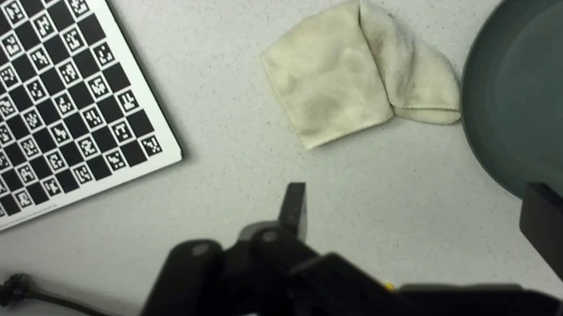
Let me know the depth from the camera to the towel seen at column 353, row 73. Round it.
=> Approximately 41cm.
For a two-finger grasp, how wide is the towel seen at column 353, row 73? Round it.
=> Approximately 18cm.
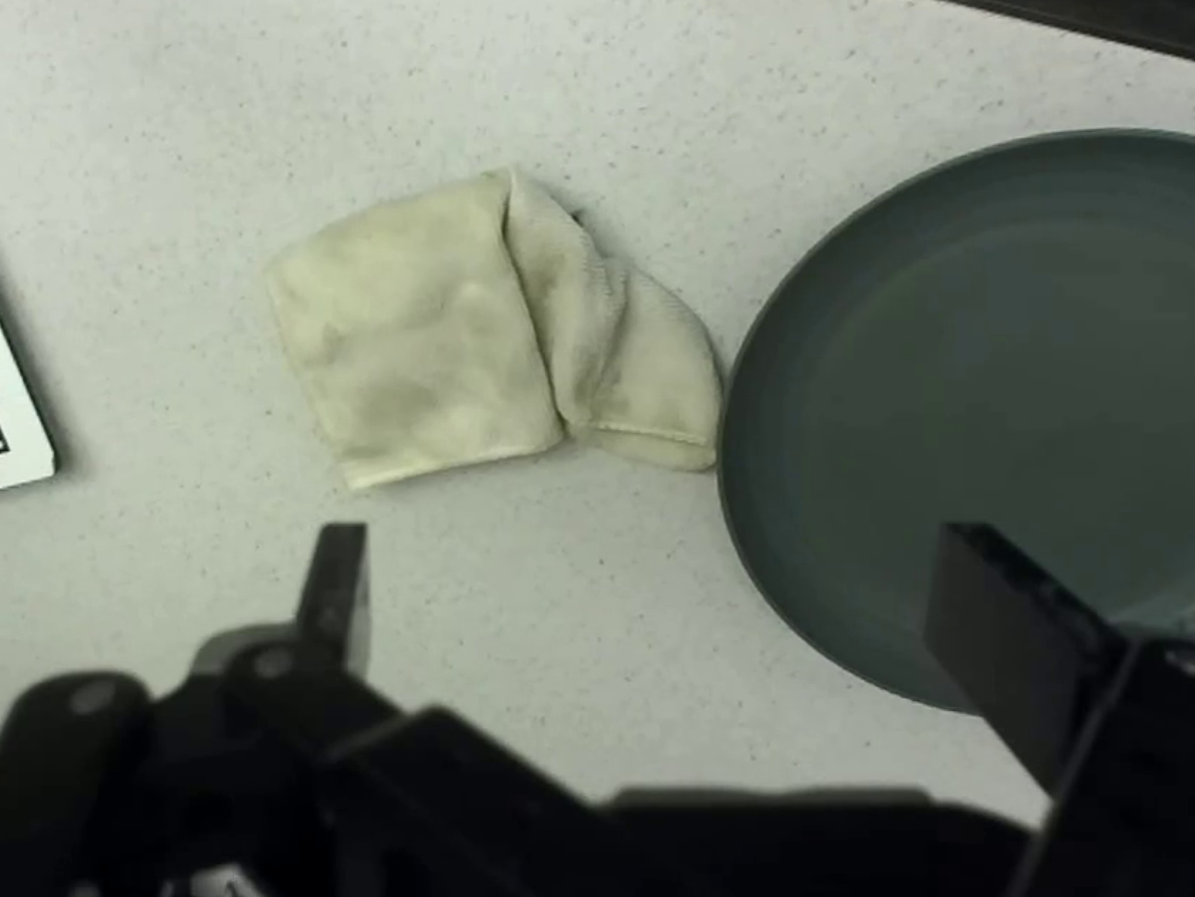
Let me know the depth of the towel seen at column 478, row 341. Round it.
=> Approximately 45cm.
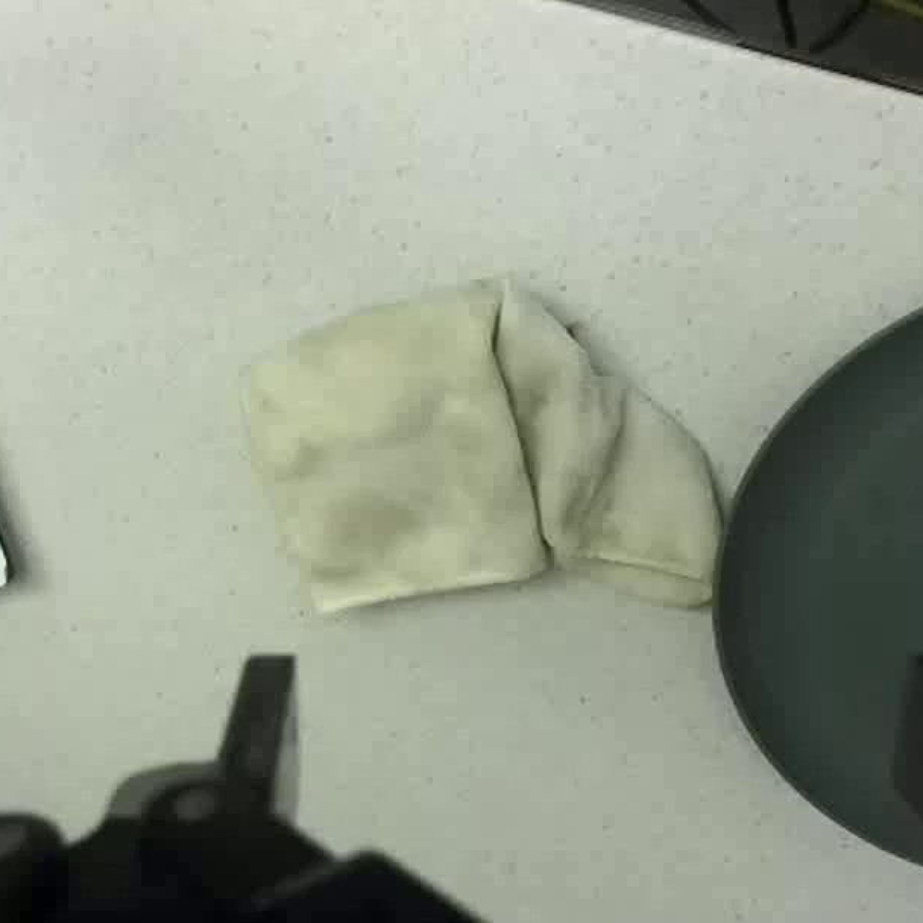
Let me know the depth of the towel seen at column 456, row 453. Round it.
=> Approximately 45cm.
